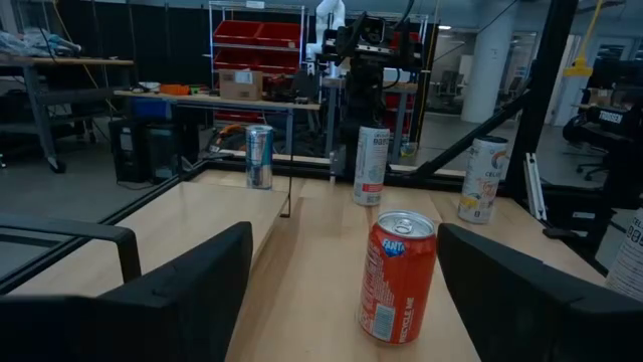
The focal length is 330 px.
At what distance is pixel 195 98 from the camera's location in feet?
10.117

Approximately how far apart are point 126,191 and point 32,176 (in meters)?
1.008

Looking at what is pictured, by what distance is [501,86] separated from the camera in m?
4.741

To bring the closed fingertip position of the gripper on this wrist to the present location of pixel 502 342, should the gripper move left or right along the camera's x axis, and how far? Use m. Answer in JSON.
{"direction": "right", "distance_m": 0.033}

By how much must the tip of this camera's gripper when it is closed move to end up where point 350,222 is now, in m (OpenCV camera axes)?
(0.037, 0.049, 0.469)

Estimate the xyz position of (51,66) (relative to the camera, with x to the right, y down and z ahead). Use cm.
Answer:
(-284.1, -122.7, 336.2)

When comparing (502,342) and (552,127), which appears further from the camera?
(552,127)

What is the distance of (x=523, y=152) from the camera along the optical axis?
28.11 inches

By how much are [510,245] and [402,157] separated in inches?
155.90

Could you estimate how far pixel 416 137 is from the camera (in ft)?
14.580

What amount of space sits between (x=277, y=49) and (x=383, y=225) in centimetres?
414.0

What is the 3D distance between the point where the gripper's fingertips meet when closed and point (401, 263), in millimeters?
191

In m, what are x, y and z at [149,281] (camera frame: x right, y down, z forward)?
(-0.034, 0.019, 0.063)

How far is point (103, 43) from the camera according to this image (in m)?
3.900

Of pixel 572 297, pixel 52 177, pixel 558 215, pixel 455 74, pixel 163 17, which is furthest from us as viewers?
pixel 455 74

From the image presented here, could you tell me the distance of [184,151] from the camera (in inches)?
125.83

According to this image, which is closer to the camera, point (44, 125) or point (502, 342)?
point (502, 342)

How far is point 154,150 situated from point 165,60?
1548mm

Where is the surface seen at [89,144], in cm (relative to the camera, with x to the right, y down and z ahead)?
(-305.7, -52.4, 421.3)

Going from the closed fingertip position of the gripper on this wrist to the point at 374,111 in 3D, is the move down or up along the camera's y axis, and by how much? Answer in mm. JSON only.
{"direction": "up", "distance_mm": 174}

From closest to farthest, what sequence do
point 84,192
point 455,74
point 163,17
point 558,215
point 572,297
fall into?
point 572,297
point 558,215
point 84,192
point 163,17
point 455,74

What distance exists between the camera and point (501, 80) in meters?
4.711

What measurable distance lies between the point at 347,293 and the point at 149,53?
4563 mm

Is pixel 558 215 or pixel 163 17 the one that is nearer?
pixel 558 215

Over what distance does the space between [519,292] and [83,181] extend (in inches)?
149.57

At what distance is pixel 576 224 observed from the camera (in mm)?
743

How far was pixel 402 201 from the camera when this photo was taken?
2.258 feet
